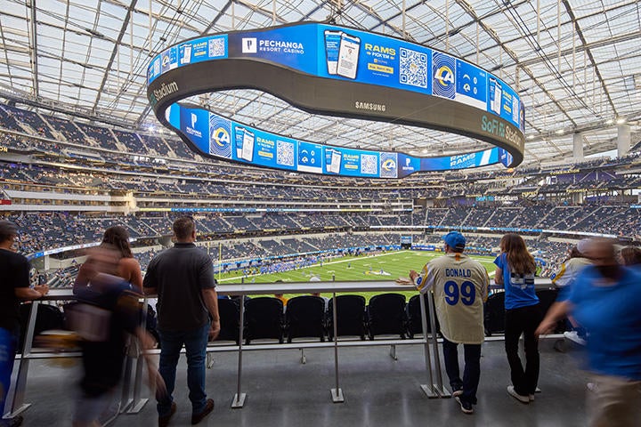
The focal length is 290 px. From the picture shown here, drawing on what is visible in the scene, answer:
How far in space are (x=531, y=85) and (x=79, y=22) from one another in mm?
25996

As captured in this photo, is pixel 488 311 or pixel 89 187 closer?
pixel 488 311

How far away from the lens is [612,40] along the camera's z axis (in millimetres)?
13648

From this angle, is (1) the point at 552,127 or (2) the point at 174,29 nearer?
(2) the point at 174,29

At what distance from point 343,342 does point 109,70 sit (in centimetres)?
2159

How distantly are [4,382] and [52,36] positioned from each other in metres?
19.5

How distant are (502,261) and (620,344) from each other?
143 cm

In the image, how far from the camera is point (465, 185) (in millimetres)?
55750

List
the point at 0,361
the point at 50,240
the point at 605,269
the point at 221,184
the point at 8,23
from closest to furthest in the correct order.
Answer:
the point at 605,269 → the point at 0,361 → the point at 8,23 → the point at 50,240 → the point at 221,184

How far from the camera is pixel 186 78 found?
11.3 feet

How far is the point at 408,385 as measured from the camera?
10.00 ft

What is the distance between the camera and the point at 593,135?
30266 millimetres

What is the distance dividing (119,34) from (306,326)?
17516mm

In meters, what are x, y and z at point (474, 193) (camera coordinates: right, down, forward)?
(27.83, -3.61, 52.28)

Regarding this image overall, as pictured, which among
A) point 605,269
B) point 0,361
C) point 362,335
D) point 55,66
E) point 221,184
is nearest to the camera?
point 605,269

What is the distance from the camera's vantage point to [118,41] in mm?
14477

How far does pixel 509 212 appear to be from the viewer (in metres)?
46.8

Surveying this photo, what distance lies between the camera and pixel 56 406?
2707 millimetres

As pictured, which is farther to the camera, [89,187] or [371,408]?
[89,187]

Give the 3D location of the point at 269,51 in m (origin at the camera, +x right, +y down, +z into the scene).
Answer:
(-0.55, -1.76, 3.14)

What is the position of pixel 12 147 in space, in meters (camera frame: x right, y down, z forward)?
(-26.19, -5.63, 24.64)

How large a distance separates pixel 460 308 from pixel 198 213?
141 feet

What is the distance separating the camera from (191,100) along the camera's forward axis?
2102 centimetres
